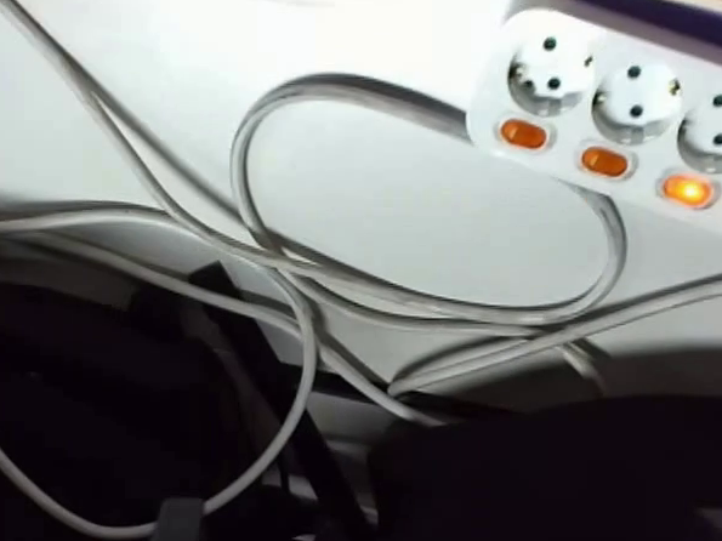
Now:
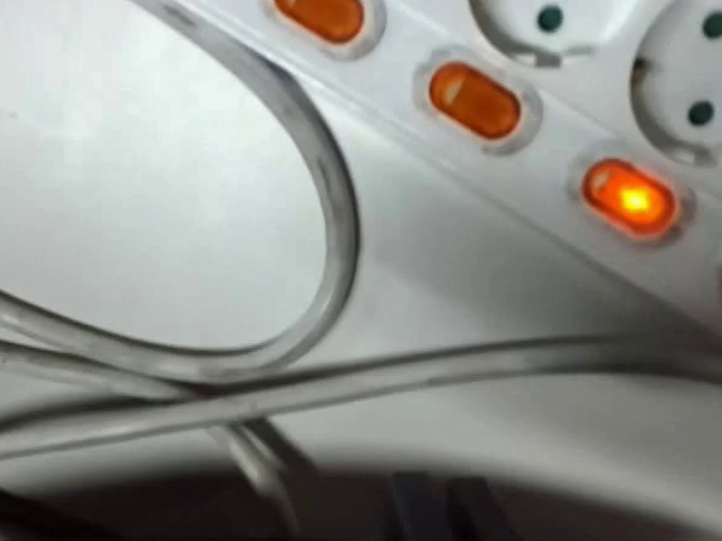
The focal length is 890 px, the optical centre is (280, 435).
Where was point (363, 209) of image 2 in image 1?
[628, 233]
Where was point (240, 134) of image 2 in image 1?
[555, 201]
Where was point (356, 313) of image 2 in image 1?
[625, 277]
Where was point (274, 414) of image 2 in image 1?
[589, 335]
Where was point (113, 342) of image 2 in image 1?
[493, 310]
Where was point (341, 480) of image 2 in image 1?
[626, 360]
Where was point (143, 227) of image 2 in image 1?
[504, 252]
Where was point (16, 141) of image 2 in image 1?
[432, 222]
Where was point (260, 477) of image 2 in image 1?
[582, 367]
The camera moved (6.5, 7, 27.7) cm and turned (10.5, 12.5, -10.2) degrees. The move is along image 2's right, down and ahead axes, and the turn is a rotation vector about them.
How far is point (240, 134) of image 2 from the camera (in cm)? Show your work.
In image 1: (555, 201)
Lens distortion: small
With the camera's turn undone = (555, 201) rotated by (-10.5, -12.5, 10.2) degrees = (369, 407)
Shift in y = 407 − 134 = 273 px
Pixels from centre = 407 − 435 = -28 px
Depth = (focal length × move down − pixels from centre × move ahead) / shift = (890 × 7 − (-28) × 27.7) / 273 = (6230 − (-775.6)) / 273 = 7005.6 / 273 = 25.7 cm
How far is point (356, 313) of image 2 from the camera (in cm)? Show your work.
In image 1: (625, 277)
Lens distortion: small
With the camera's turn undone = (625, 277) rotated by (-10.5, -12.5, 10.2) degrees = (421, 488)
Shift in y = 488 − 313 = 175 px
Pixels from centre = 488 − 435 = 53 px
Depth = (focal length × move down − pixels from centre × move ahead) / shift = (890 × 7 − 53 × 27.7) / 175 = (6230 − 1468.1) / 175 = 4761.9 / 175 = 27.2 cm
